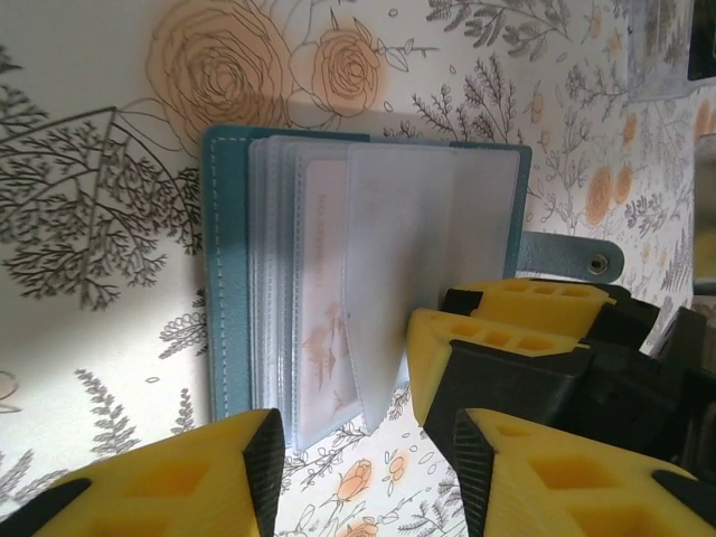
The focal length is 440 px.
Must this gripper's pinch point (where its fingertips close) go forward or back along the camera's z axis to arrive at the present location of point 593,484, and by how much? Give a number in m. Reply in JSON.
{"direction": "back", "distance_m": 0.027}

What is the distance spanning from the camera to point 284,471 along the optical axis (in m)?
0.16

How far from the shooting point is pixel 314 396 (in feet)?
0.46

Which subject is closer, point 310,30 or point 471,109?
point 310,30

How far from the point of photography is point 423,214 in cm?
15.8

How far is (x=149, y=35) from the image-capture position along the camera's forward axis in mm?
101

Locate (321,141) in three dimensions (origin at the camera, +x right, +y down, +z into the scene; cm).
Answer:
(-1.1, -3.6, 12.2)

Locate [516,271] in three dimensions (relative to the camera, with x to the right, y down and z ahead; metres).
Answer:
(0.079, 0.001, 0.222)

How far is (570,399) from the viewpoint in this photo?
4.61 inches

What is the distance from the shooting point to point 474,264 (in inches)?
7.69

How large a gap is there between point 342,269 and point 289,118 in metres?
0.05

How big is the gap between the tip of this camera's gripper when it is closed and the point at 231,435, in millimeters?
30

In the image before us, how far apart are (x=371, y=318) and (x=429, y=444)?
0.337ft

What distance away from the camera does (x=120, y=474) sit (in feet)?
0.21

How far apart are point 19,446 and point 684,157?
1.629 feet

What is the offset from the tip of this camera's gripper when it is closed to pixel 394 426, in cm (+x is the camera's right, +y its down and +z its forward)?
(1.3, 3.7, 10.2)

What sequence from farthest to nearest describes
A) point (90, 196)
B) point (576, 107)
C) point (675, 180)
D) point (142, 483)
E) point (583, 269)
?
point (675, 180)
point (576, 107)
point (583, 269)
point (90, 196)
point (142, 483)

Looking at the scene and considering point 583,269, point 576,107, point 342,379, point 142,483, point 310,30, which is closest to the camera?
point 142,483

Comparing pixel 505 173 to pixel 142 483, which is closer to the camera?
pixel 142 483

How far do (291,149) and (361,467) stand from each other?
0.457 ft

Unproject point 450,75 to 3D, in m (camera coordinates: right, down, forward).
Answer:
(0.035, -0.076, 0.170)

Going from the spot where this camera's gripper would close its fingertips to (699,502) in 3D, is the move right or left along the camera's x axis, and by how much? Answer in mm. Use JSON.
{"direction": "right", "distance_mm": 41}

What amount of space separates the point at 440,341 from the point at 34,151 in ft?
0.38

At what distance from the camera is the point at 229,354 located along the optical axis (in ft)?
0.41

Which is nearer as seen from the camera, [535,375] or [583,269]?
[535,375]

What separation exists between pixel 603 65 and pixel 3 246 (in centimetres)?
29.3

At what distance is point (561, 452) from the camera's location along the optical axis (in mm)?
69
